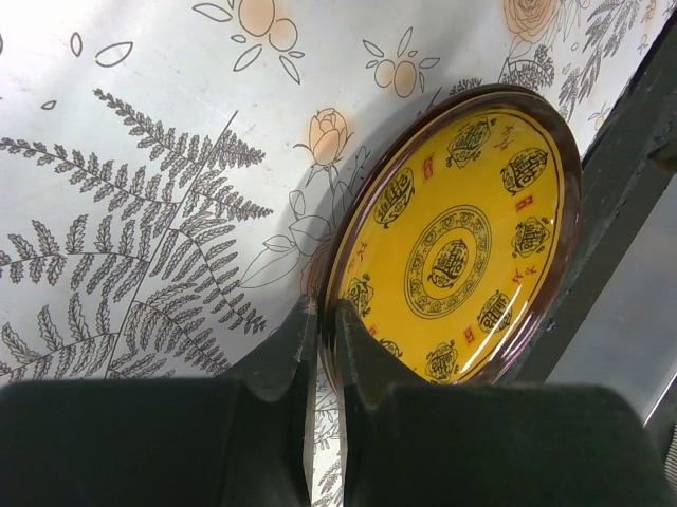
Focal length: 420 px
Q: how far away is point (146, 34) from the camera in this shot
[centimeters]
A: Approximately 10.5cm.
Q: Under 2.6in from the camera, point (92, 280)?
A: No.
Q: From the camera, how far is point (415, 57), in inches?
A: Approximately 6.0in.
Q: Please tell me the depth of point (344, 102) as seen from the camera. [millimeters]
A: Approximately 143mm.
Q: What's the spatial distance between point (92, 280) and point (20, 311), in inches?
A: Approximately 0.7in.
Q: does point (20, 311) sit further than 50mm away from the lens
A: Yes.
